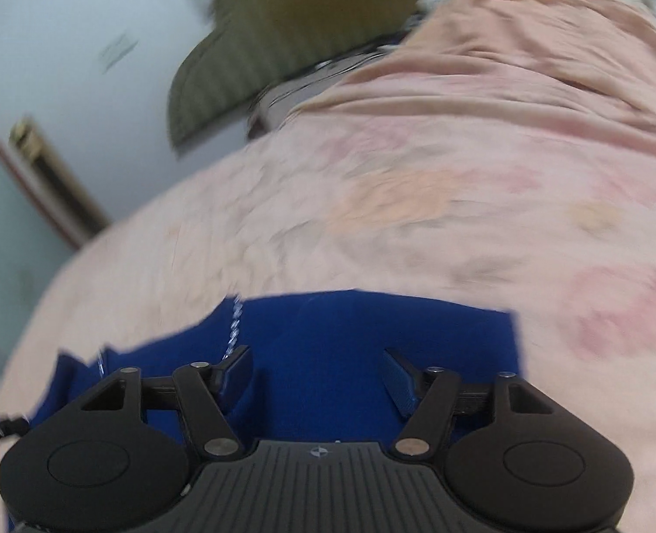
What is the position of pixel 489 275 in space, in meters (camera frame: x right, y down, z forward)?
(0.086, 0.004, 0.159)

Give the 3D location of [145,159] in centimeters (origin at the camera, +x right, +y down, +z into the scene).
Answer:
(-77.8, -46.4, 118.6)

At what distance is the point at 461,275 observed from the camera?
0.551 ft

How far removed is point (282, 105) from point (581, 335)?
2.908 feet

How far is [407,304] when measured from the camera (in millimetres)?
166

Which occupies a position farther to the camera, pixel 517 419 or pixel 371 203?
pixel 371 203

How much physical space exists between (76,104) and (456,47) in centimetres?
142.2

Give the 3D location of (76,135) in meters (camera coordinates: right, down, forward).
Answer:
(-1.082, -0.580, 1.011)

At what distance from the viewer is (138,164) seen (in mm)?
1186

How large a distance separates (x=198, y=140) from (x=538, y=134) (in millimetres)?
1299

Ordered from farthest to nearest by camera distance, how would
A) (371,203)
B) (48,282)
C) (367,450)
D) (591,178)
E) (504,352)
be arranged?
(48,282)
(371,203)
(591,178)
(504,352)
(367,450)

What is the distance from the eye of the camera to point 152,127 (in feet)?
3.674

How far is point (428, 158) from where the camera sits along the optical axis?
259 mm

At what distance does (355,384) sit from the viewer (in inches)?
5.77

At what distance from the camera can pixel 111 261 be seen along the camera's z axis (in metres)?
0.450

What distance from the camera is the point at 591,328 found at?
11.2 centimetres

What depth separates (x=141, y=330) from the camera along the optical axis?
10.78 inches

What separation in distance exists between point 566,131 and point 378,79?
1.030 feet

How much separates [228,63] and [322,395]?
4.237 ft

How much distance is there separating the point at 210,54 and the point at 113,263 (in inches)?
39.21

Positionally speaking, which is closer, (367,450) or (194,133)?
(367,450)

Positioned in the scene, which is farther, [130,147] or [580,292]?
[130,147]

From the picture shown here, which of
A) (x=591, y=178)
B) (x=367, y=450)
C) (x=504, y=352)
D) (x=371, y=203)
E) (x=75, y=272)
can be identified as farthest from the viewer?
(x=75, y=272)
